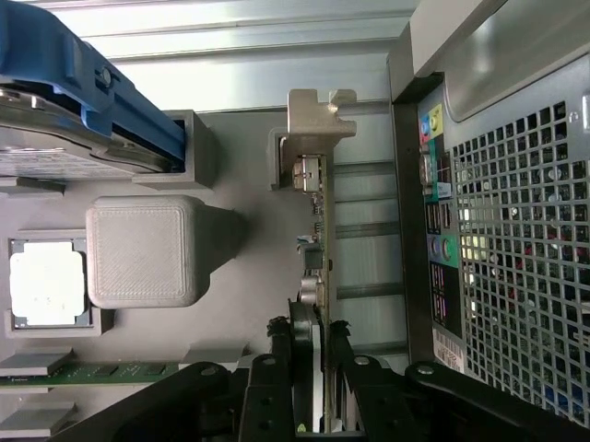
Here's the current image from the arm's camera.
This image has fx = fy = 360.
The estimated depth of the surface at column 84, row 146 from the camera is 12.4 centimetres.
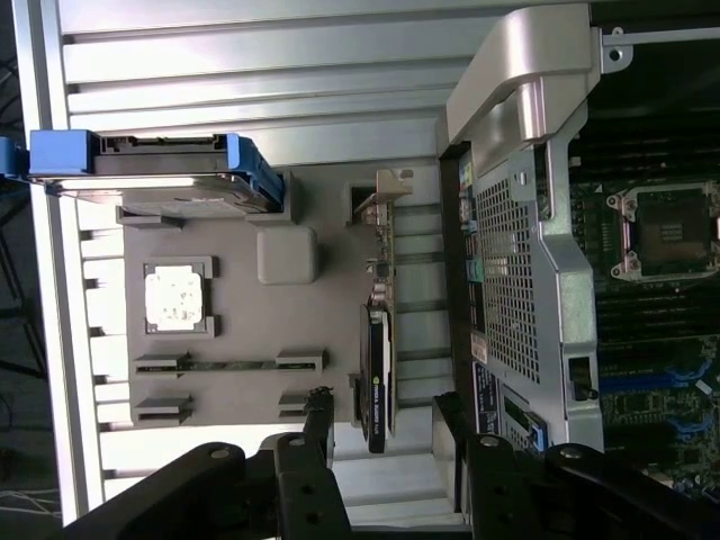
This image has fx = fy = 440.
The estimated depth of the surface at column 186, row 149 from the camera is 20.7 centimetres.
